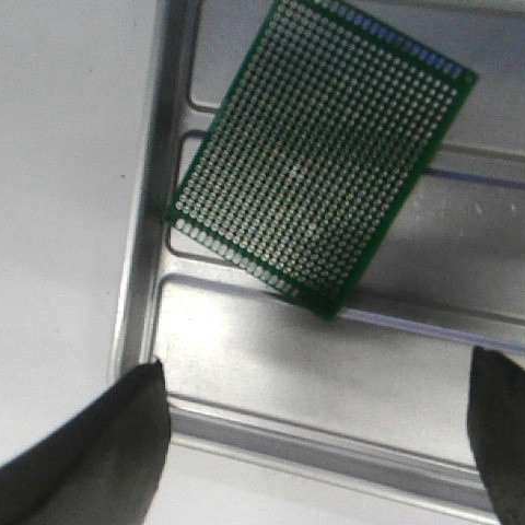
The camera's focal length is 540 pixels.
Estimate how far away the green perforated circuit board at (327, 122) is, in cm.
15.4
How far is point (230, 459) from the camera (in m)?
0.173
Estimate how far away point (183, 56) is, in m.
0.161
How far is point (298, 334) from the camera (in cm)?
16.4
